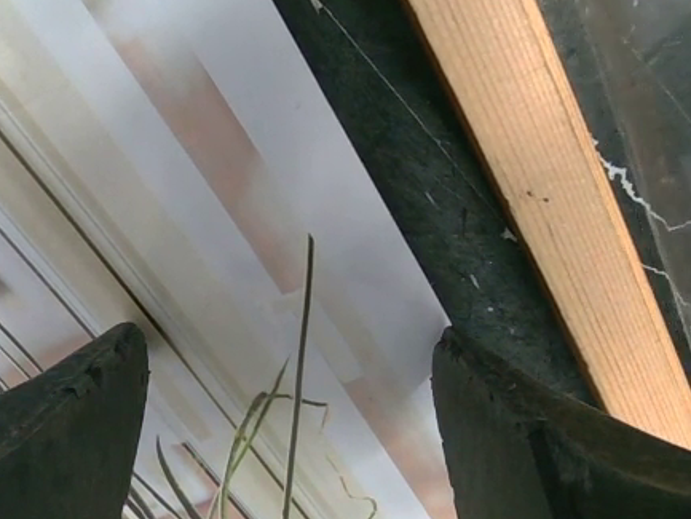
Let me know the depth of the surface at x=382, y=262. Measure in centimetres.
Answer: 14.3
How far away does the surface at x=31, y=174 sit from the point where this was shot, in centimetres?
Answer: 12.7
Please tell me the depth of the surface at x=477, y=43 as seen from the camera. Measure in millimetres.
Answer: 122
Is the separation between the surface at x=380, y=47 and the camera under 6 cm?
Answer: Nope.
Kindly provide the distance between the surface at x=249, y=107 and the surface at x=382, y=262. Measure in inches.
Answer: 1.7
